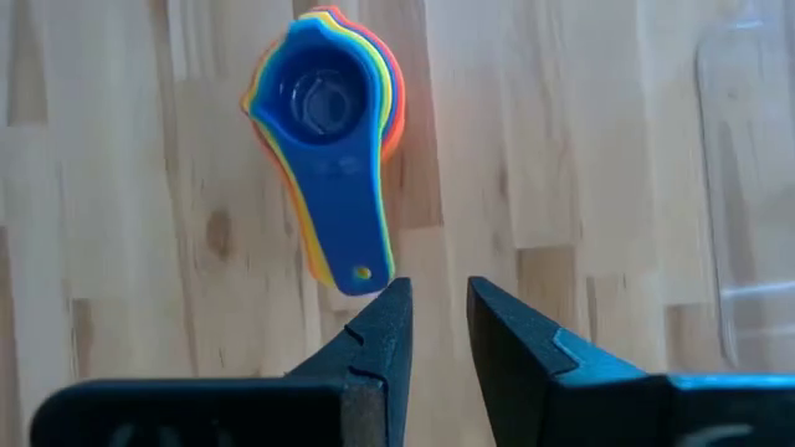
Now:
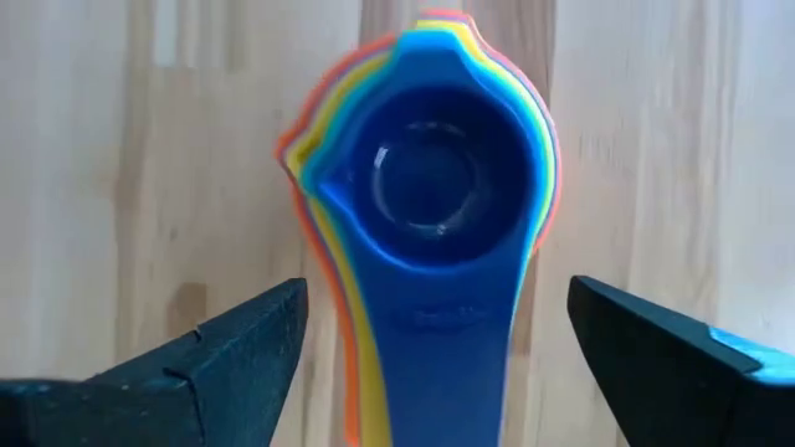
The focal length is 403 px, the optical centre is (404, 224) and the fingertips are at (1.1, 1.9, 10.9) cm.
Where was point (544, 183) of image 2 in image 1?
[379, 91]
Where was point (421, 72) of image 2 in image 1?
[301, 41]
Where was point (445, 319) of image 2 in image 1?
[335, 171]
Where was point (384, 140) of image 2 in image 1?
[295, 84]
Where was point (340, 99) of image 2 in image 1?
[264, 65]
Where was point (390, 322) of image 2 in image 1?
[307, 177]
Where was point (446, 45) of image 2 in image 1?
[312, 24]
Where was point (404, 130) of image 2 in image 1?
[305, 76]
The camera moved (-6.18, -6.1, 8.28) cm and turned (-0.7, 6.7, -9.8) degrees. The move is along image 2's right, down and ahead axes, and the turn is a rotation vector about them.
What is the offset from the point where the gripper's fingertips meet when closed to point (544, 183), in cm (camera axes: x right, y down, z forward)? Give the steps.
Match in image 1: (379, 91)
Lens distortion: small
With the camera's turn undone = (379, 91) rotated by (0.7, -6.7, 9.8) degrees = (355, 78)
Parallax in x = 355 − 544 = -189 px
Pixels from centre = 355 − 404 = -49 px
Depth = (focal length × move right − pixels from centre × move ahead) ÷ parallax = (403 × (-6.18) − (-49) × 8.28) ÷ (-189) = (-2490.54 − (-405.72)) ÷ (-189) = -2084.82 ÷ (-189) = 11.0 cm
Right of the camera = (x − centre x) × depth ÷ focal length = (544 − 404) × 11.0 ÷ 403 = 3.8 cm
Down from the camera = (y − centre y) × depth ÷ focal length = (183 − 224) × 11.0 ÷ 403 = -1.1 cm
From the fingertips = (right, down, depth) − fingertips = (3.8, -1.1, 11.0) − (1.1, 1.9, 10.9) = (2.7, -3.0, 0.1) cm
Is that point where the fingertips would close? no
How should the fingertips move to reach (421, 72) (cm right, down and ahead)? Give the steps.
Match in image 1: (301, 41)
Lens distortion: small
With the camera's turn undone = (301, 41) rotated by (0.7, -6.7, 9.8) degrees = (283, 9)
Parallax in x = 283 − 421 = -138 px
Pixels from centre = 283 − 404 = -121 px
Depth = (focal length × move right − pixels from centre × move ahead) ÷ parallax = (403 × (-6.18) − (-121) × 8.28) ÷ (-138) = (-2490.54 − (-1001.88)) ÷ (-138) = -1488.66 ÷ (-138) = 10.8 cm
Right of the camera = (x − centre x) × depth ÷ focal length = (421 − 404) × 10.8 ÷ 403 = 0.5 cm
Down from the camera = (y − centre y) × depth ÷ focal length = (72 − 224) × 10.8 ÷ 403 = -4.1 cm
From the fingertips = (right, down, depth) − fingertips = (0.5, -4.1, 10.8) − (1.1, 1.9, 10.9) = (-0.6, -6.0, -0.1) cm
Is that point where the fingertips would close? no
